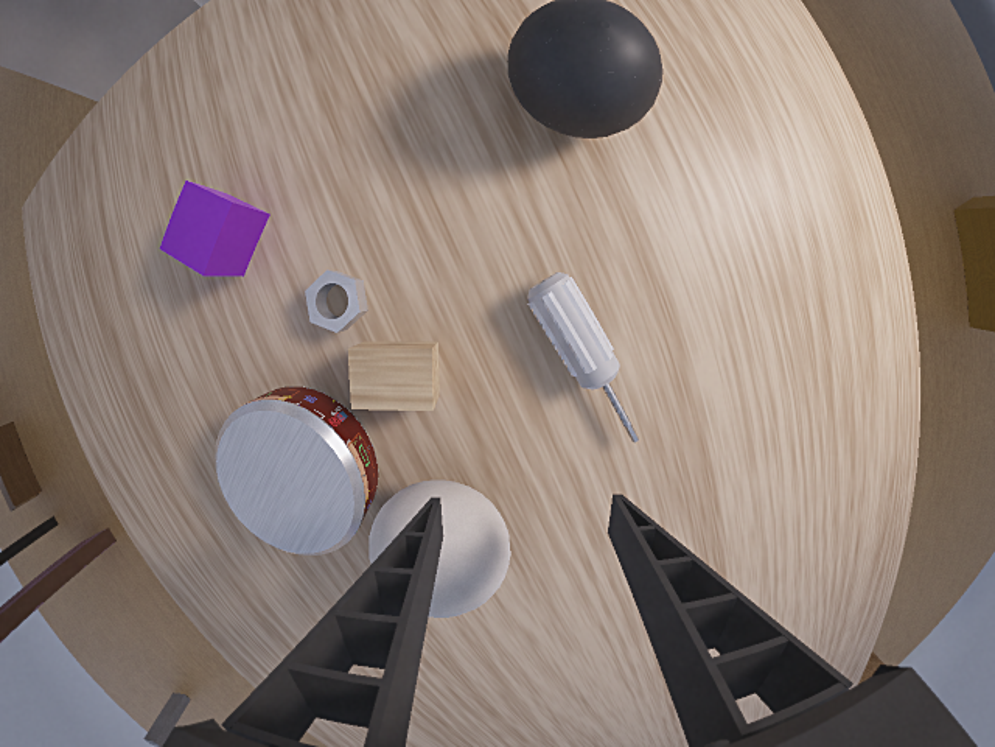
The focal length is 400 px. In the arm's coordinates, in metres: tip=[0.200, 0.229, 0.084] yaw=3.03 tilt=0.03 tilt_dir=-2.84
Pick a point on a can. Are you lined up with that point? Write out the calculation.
Can: pixel (297, 470)
Going straight down, the gripper lands at: (513, 441)
Offset right in the picture ≈ -0.100 m
Offset up in the picture ≈ -0.002 m
Picture right, in the arm's axes = (cos(yaw), sin(yaw)) = (cos(3.03), sin(3.03)) = (-0.994, 0.111)
Picture up, in the arm's axes = (-sin(yaw), cos(yaw)) = (-0.111, -0.994)
Move = offset right · picture right + offset up · picture up = -0.100 · (-0.994, 0.111) + (-0.002) · (-0.111, -0.994) = (0.100, -0.009) m
Goal = tip + move = (0.200, 0.229) + (0.100, -0.009) = (0.300, 0.220) m
Distance to move = √(0.100² + (-0.009)²) = 0.100 m
Lined up (within 0.02 m)? 0.100 ≥ 0.02, so no
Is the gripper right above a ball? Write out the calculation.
Ball: pixel (464, 545)
Going straight down, the gripper lands at: (513, 441)
Offset right in the picture ≈ -0.023 m
Offset up in the picture ≈ -0.023 m
Picture right, in the arm's axes = (cos(yaw), sin(yaw)) = (cos(3.03), sin(3.03)) = (-0.994, 0.111)
Picture up, in the arm's axes = (-sin(yaw), cos(yaw)) = (-0.111, -0.994)
Move = offset right · picture right + offset up · picture up = -0.023 · (-0.994, 0.111) + (-0.023) · (-0.111, -0.994) = (0.025, 0.020) m
Goal = tip + move = (0.200, 0.229) + (0.025, 0.020) = (0.225, 0.249) m
Distance to move = √(0.025² + 0.020²) = 0.032 m
Lined up (within 0.02 m)? 0.032 ≥ 0.02, so no
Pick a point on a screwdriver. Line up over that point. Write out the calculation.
Screwdriver: pixel (577, 336)
Going straight down, the gripper lands at: (513, 441)
Offset right in the picture ≈ 0.026 m
Offset up in the picture ≈ 0.055 m
Picture right, in the arm's axes = (cos(yaw), sin(yaw)) = (cos(3.03), sin(3.03)) = (-0.994, 0.111)
Picture up, in the arm's axes = (-sin(yaw), cos(yaw)) = (-0.111, -0.994)
Move = offset right · picture right + offset up · picture up = 0.026 · (-0.994, 0.111) + 0.055 · (-0.111, -0.994) = (-0.032, -0.052) m
Goal = tip + move = (0.200, 0.229) + (-0.032, -0.052) = (0.168, 0.177) m
Distance to move = √((-0.032)² + (-0.052)²) = 0.061 m
Lined up before moving (within 0.02 m)? 0.061 ≥ 0.02, so no
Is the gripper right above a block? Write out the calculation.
Block: pixel (394, 375)
Going straight down, the gripper lands at: (513, 441)
Offset right in the picture ≈ -0.053 m
Offset up in the picture ≈ 0.039 m
Picture right, in the arm's axes = (cos(yaw), sin(yaw)) = (cos(3.03), sin(3.03)) = (-0.994, 0.111)
Picture up, in the arm's axes = (-sin(yaw), cos(yaw)) = (-0.111, -0.994)
Move = offset right · picture right + offset up · picture up = -0.053 · (-0.994, 0.111) + 0.039 · (-0.111, -0.994) = (0.048, -0.045) m
Goal = tip + move = (0.200, 0.229) + (0.048, -0.045) = (0.248, 0.184) m
Distance to move = √(0.048² + (-0.045)²) = 0.066 m
Lined up (within 0.02 m)? 0.066 ≥ 0.02, so no
